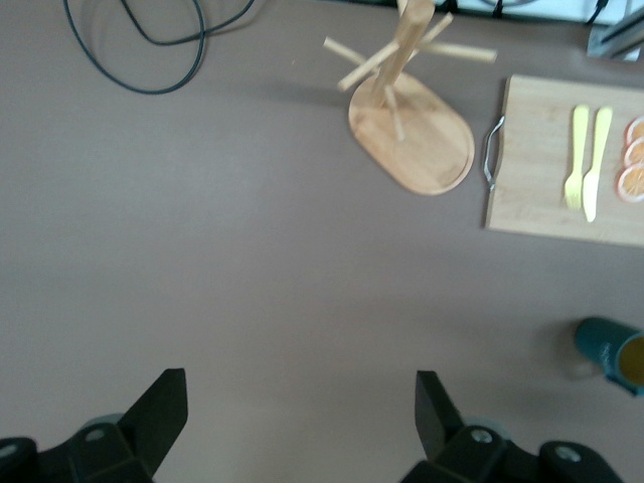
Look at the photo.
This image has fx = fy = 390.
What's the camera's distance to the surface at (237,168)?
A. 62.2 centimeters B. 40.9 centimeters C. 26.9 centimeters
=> A. 62.2 centimeters
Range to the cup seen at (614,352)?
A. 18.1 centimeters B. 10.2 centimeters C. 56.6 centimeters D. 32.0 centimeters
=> C. 56.6 centimeters
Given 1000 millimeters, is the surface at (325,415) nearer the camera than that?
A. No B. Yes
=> B. Yes
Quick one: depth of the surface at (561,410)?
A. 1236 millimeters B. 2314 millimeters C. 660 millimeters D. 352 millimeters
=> C. 660 millimeters
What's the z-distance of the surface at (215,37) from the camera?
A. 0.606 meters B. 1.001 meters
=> A. 0.606 meters
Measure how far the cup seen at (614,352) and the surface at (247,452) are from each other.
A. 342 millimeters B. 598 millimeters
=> B. 598 millimeters
